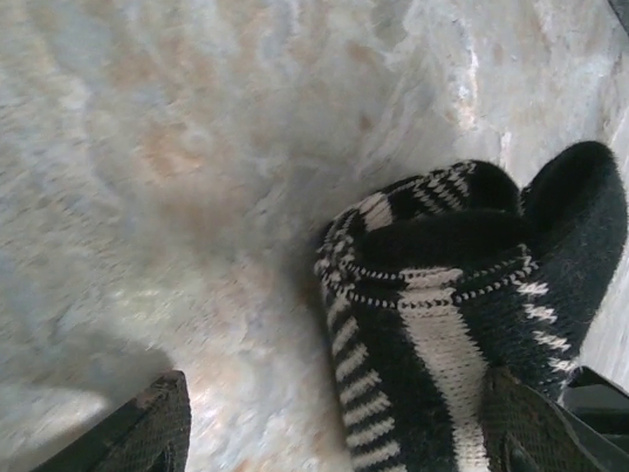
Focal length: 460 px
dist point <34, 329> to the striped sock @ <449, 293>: 7 centimeters
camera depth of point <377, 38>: 12 centimeters
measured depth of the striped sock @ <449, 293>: 9 centimeters
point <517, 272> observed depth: 8 centimeters
